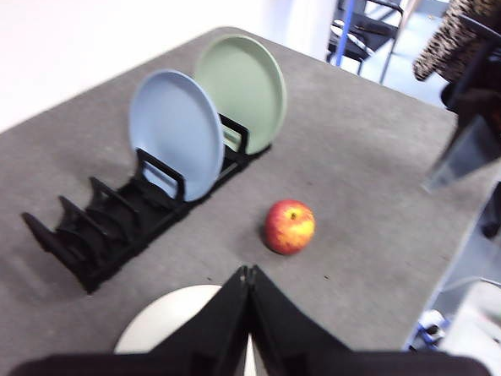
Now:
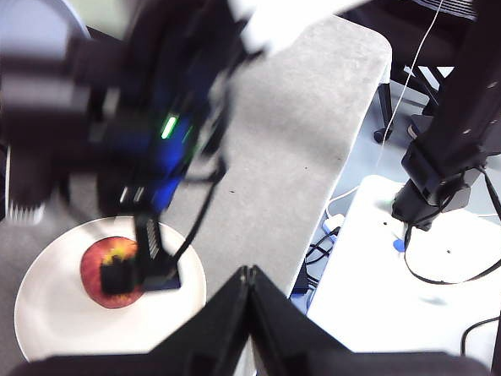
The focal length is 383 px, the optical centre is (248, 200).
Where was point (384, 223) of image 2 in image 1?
[497, 340]
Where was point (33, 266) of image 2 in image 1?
[135, 319]
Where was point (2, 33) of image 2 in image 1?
[147, 113]
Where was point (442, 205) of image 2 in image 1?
out of view
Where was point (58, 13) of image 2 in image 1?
[196, 102]
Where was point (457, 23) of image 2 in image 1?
out of view
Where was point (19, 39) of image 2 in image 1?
[160, 119]
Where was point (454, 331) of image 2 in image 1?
out of view
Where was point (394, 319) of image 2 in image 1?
out of view
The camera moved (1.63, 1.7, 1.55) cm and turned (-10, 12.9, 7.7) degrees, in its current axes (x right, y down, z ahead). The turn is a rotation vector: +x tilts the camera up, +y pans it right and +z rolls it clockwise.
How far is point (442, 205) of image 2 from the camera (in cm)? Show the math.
Match in image 1: out of view, so can't triangulate
Estimated depth ≈ 47.9 cm
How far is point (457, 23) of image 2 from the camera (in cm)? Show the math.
Match in image 1: out of view, so can't triangulate
Estimated depth ≈ 140.9 cm
